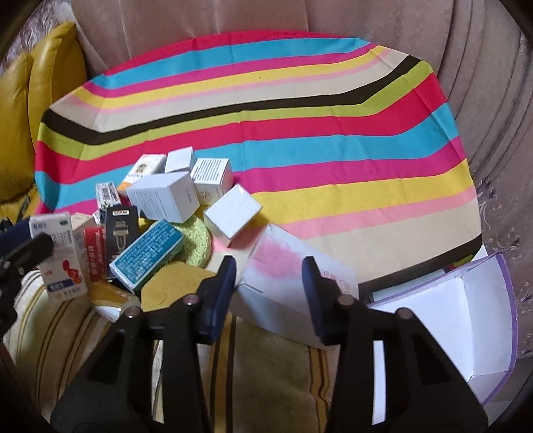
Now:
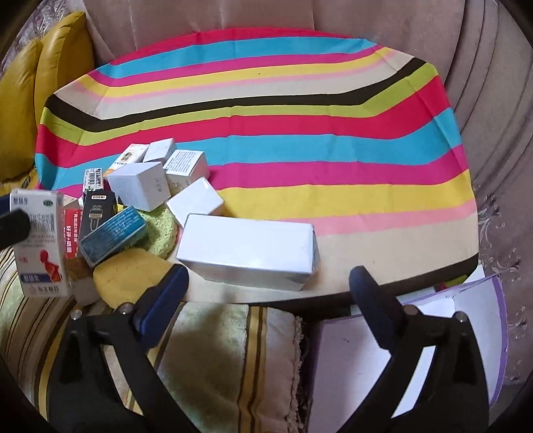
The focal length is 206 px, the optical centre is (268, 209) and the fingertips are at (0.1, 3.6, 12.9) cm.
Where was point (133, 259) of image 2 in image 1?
[177, 274]
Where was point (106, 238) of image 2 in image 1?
[144, 255]
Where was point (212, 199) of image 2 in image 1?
[250, 206]
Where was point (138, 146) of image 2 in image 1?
[151, 157]
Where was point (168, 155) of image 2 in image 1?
[192, 164]
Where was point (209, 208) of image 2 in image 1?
[248, 215]
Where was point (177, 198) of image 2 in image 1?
[215, 207]
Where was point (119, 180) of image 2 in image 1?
[143, 193]
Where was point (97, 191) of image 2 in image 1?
[116, 206]
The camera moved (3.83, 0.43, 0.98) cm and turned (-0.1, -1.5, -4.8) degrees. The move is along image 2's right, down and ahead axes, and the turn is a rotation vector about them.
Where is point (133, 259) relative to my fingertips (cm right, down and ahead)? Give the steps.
In image 1: (177, 274)
Lens distortion: too large to triangulate
Depth ≈ 13.9 cm
Right of the camera ≈ -11.2 cm
Down from the camera ≈ 4.2 cm
From the fingertips = (right, down, depth) - fingertips = (-11.2, 4.2, 13.9) - (0.1, 3.6, 12.9) = (-11.3, 0.6, 1.0) cm
Is that point where the fingertips would close? no
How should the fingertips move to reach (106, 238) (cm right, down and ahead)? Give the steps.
In image 1: (144, 255)
Lens distortion: too large to triangulate
Depth ≈ 13.5 cm
Right of the camera ≈ -14.0 cm
Down from the camera ≈ 2.5 cm
From the fingertips = (right, down, depth) - fingertips = (-14.0, 2.5, 13.5) - (0.1, 3.6, 12.9) = (-14.1, -1.1, 0.6) cm
Is that point where the fingertips would close? no
